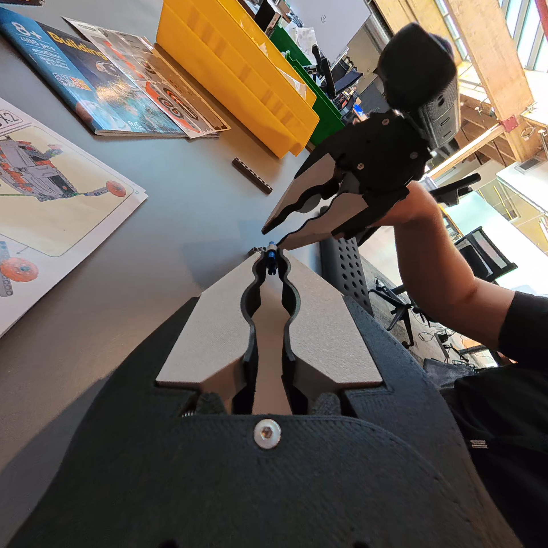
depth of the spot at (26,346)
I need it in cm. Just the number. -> 10.9
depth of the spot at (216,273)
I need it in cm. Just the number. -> 21.0
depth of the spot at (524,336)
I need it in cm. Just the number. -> 30.7
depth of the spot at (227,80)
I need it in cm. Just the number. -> 38.4
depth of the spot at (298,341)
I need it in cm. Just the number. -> 7.6
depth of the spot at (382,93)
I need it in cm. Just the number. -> 479.8
